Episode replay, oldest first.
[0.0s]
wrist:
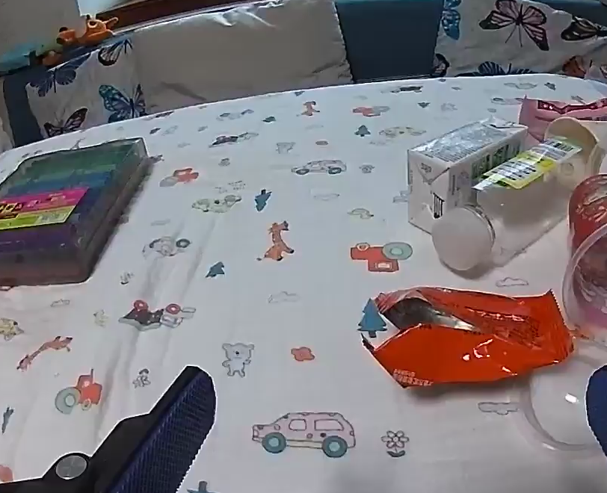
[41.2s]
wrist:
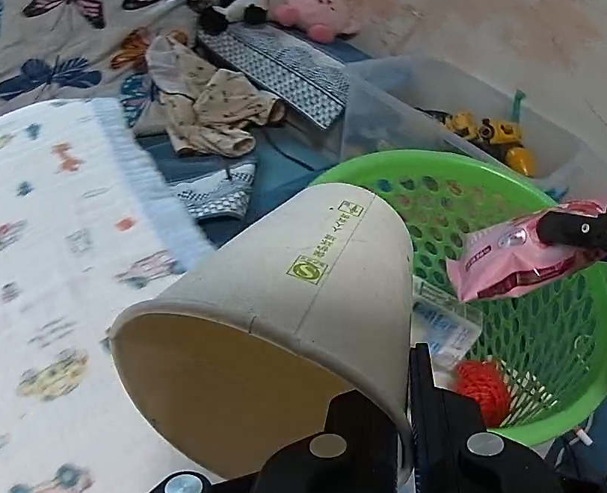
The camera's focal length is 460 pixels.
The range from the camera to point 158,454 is 21.8 centimetres.
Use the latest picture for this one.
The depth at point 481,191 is 40.5 centimetres.
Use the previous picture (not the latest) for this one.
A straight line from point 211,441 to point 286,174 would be 28.6 centimetres long.
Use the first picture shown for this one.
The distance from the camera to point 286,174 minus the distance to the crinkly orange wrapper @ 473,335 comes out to 24.0 centimetres.
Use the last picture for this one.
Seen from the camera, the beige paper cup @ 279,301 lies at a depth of 9.5 centimetres.
